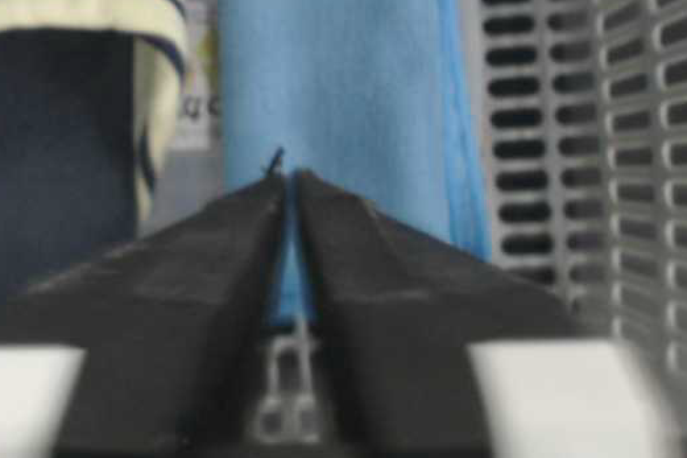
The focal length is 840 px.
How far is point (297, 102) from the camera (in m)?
0.253
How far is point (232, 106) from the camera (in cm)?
25.7
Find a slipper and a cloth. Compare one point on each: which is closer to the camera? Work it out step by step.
Slipper: pixel (33, 0), depth ≈ 22.8 cm
Cloth: pixel (330, 38), depth ≈ 25.1 cm
Comparison: 22.8 < 25.1
Answer: slipper
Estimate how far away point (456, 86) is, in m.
0.263
